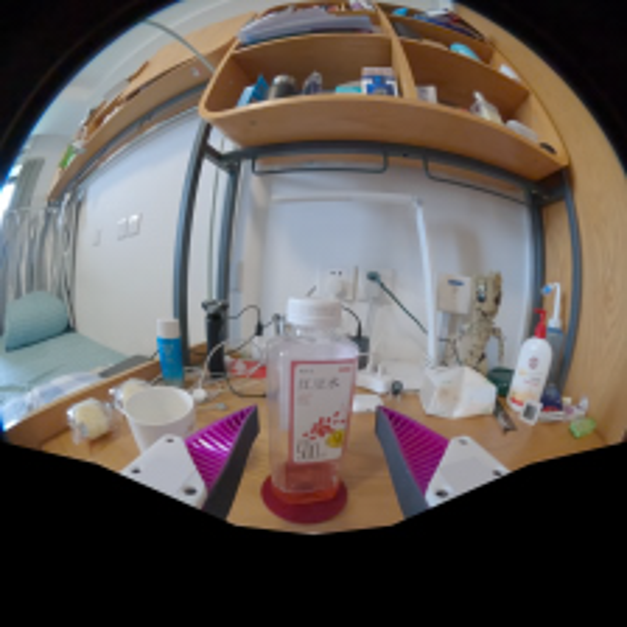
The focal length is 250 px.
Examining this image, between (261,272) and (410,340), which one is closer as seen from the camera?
(410,340)

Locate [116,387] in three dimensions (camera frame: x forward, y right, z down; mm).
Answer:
(267, -305, 115)

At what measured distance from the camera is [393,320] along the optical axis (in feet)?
1.82

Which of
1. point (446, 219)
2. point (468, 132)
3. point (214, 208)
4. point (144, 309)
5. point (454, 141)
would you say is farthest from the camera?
point (144, 309)

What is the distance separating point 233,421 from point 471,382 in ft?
1.24

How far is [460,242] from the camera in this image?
500mm

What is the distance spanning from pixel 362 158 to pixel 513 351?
635 mm

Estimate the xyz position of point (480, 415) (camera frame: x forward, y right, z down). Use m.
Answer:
(0.322, 0.287, 0.178)

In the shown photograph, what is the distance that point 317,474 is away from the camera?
175 millimetres

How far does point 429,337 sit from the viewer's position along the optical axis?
485 mm

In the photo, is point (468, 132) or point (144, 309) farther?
point (144, 309)

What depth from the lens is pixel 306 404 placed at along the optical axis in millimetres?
161

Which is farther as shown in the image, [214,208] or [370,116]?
[214,208]

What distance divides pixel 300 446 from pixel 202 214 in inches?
26.78

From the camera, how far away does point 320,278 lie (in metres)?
0.57

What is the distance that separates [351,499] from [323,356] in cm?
16.3

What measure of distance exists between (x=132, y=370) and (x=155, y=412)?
19.6 centimetres

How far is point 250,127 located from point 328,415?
1.636 feet

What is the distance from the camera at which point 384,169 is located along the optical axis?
40.8 centimetres

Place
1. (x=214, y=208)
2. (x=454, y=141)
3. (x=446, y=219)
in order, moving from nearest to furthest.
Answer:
(x=454, y=141), (x=446, y=219), (x=214, y=208)

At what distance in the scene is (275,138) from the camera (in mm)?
418

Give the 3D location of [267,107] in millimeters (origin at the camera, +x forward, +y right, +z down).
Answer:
(297, -80, -348)

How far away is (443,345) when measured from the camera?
20.30 inches
